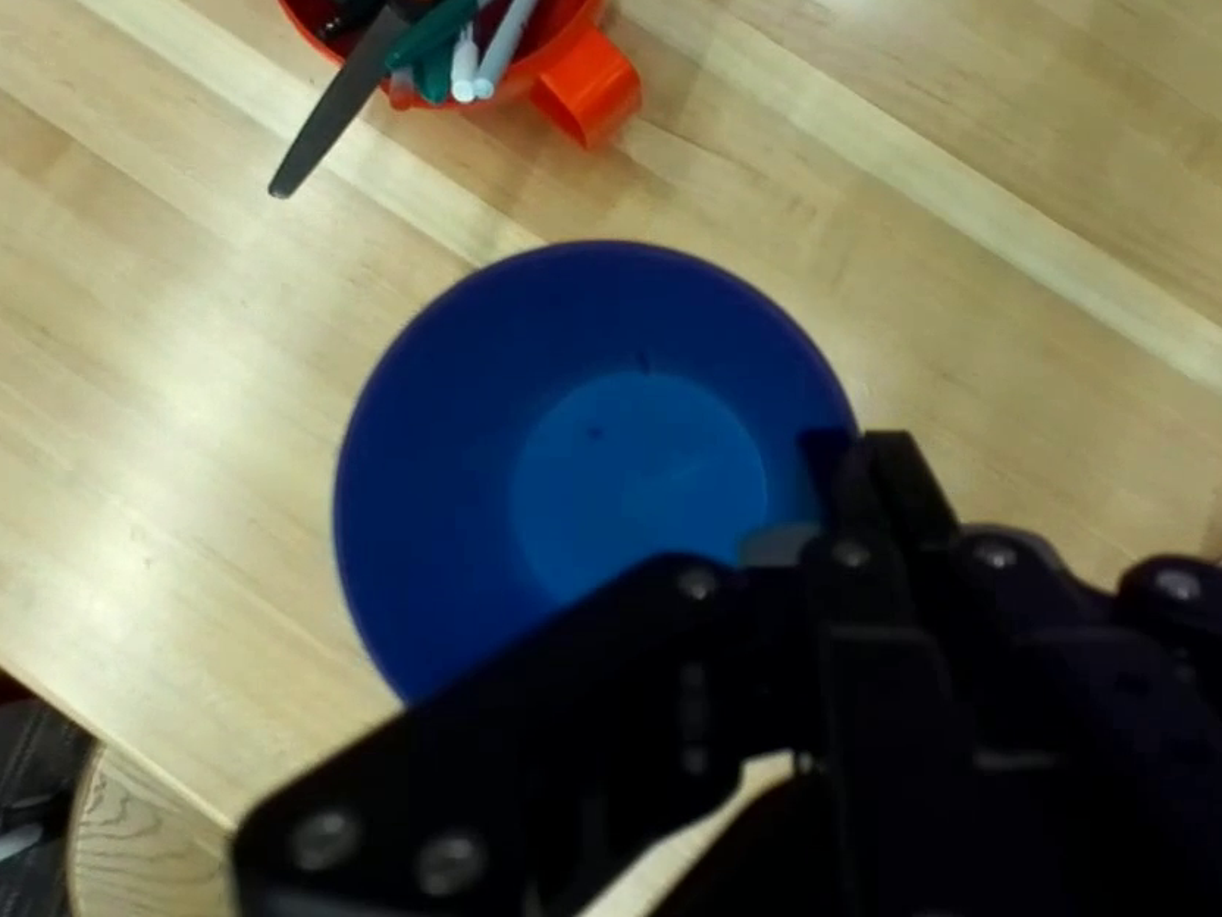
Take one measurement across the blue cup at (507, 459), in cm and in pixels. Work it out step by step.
Actual size ≈ 7.9 cm
Opposite edges: (334, 534), (802, 332)
Size in pixels = √((802 - 334)² + (534 - 332)²) = 510 px
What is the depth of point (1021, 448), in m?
0.47
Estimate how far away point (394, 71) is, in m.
0.41
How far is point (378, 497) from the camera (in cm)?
17.1
